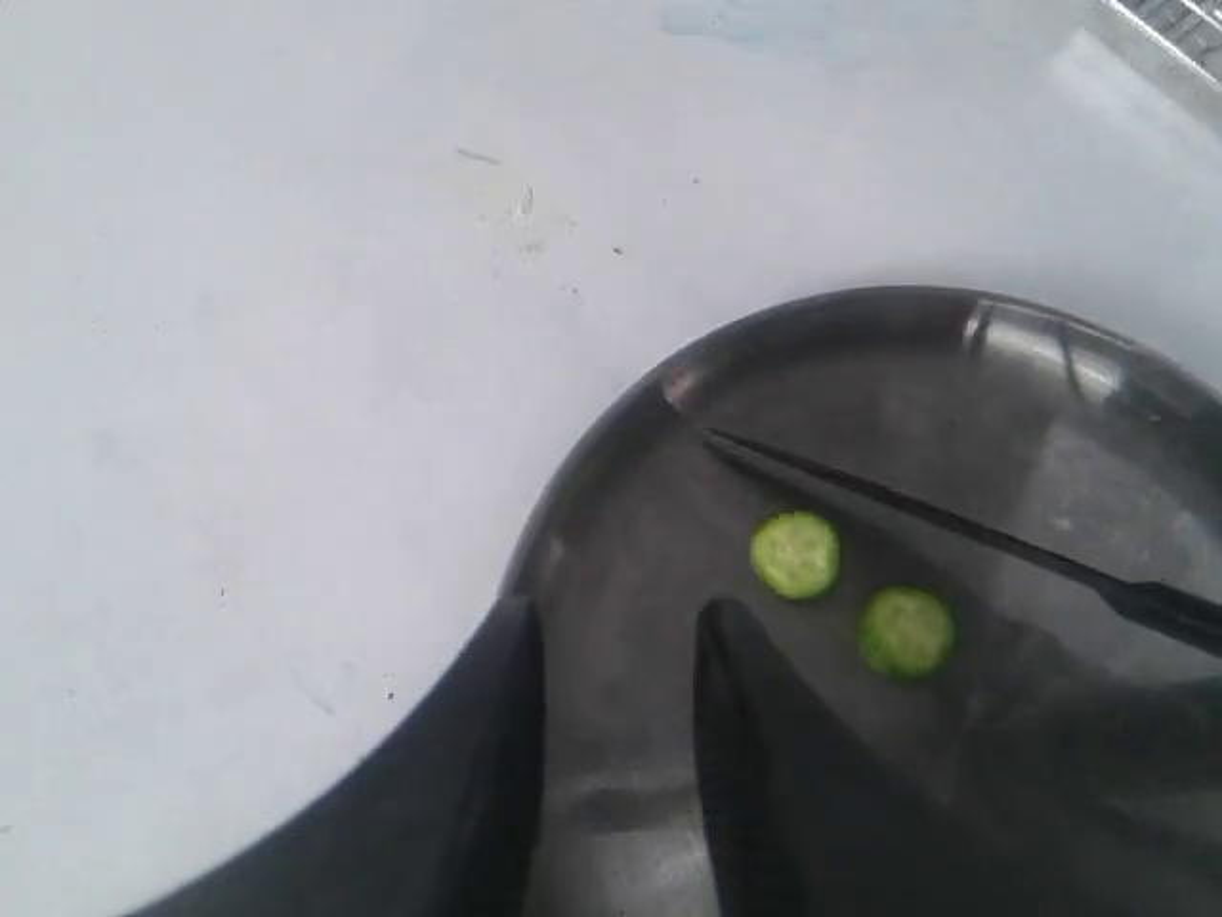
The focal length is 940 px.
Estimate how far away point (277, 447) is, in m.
0.269
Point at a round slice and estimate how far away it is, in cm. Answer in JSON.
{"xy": [795, 545], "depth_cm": 26.1}
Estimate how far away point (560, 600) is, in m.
0.254
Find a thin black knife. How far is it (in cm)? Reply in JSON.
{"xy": [1180, 616], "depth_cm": 26.5}
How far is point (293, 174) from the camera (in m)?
0.307
